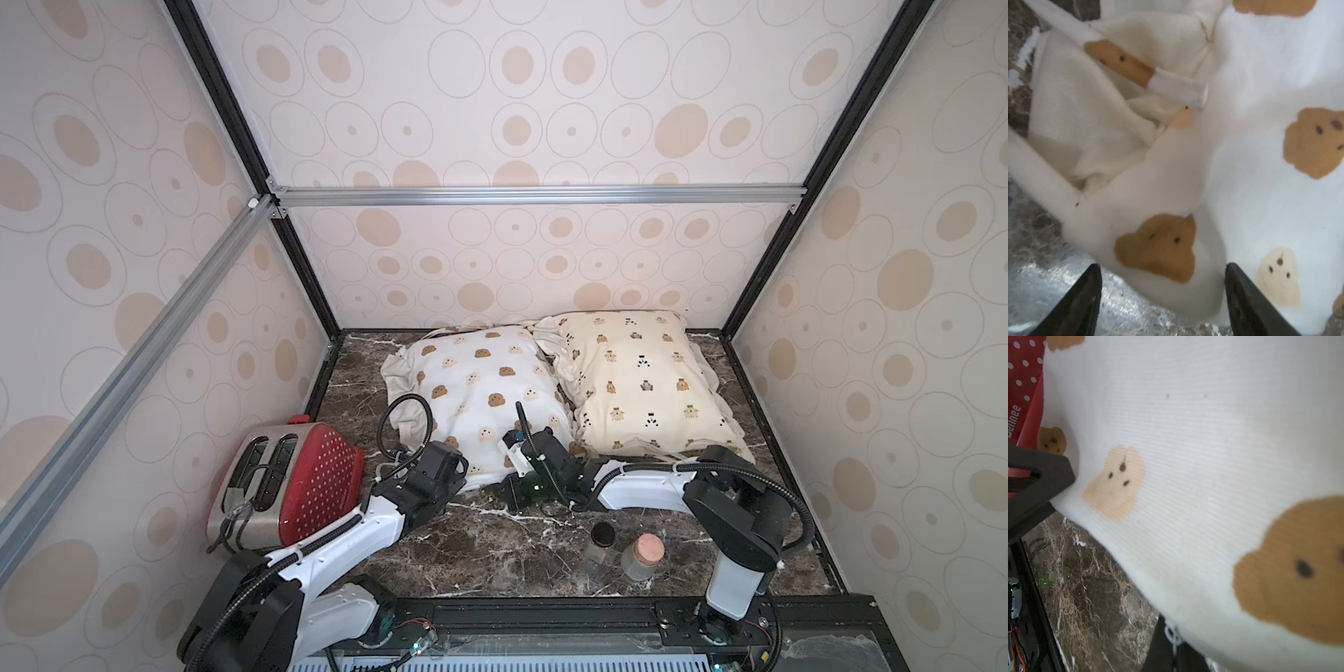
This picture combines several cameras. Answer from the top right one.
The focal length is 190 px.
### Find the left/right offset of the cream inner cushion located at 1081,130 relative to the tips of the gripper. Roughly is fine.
Probably 0.04 metres left.

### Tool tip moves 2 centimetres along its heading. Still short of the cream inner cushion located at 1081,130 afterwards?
Yes

